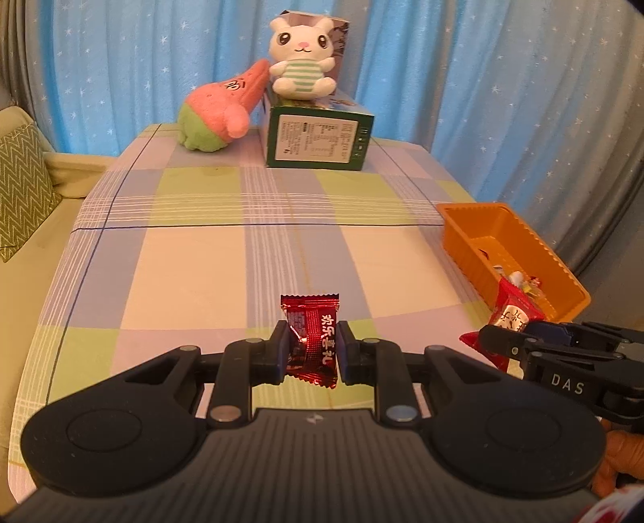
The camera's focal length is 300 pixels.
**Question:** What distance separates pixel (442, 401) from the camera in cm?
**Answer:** Approx. 7.1 cm

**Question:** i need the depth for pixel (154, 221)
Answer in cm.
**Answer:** Approx. 40.8 cm

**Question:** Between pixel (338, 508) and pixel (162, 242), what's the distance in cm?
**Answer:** Approx. 41.2 cm

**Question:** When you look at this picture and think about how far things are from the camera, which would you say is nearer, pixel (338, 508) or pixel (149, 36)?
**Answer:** Pixel (338, 508)

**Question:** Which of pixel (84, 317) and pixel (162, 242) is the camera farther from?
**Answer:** Pixel (162, 242)

